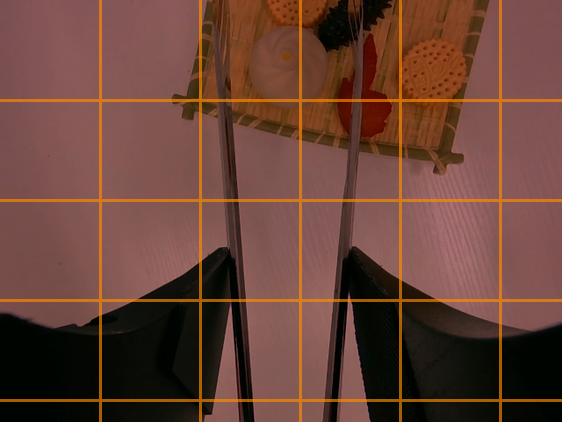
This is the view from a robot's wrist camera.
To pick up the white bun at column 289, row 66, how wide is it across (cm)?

5.8 cm.

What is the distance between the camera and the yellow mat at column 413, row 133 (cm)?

26.3 cm.

